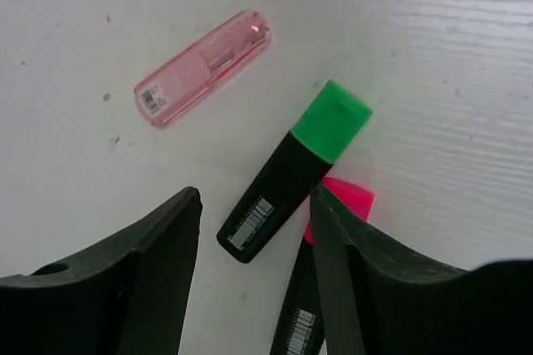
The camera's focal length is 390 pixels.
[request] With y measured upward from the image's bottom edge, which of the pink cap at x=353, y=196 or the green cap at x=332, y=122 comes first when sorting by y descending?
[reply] the green cap
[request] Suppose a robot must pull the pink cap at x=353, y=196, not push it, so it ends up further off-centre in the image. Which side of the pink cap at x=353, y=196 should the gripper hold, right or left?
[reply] right
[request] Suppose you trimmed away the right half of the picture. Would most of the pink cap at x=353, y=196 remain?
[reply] no
